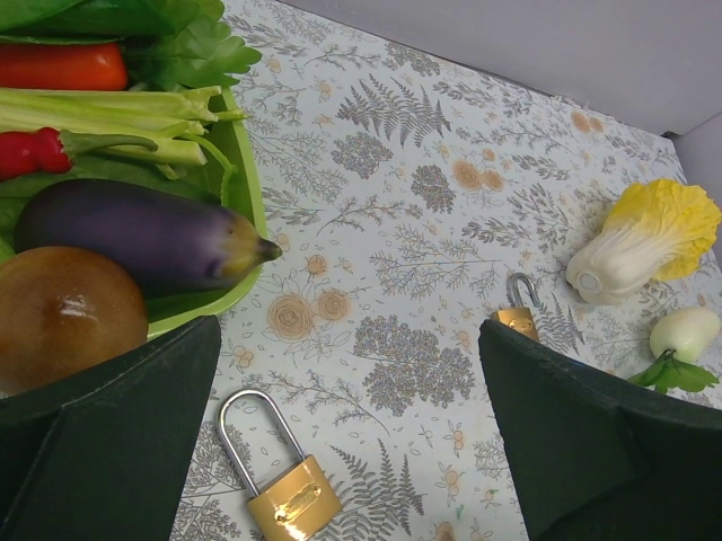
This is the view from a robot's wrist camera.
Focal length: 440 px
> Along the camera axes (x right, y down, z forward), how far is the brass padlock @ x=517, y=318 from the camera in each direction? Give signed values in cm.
[17.2, 4.6, 46.1]
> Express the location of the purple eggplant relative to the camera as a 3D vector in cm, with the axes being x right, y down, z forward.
[-9.6, -1.6, 24.4]
